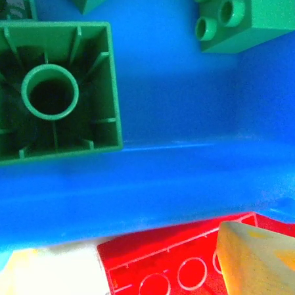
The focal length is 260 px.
Depth reading at the blue plastic tray near <110, 196>? Tell me briefly. About 0.062 m.
From fingertips to the small red plastic brick near <169, 269>, what's the distance? Tell me briefly. roughly 0.029 m
Which vertical adjustment, up or down in the camera picture, aims the jaws straight at the blue plastic tray near <110, 196>? Answer in a sentence. Move up in the image.
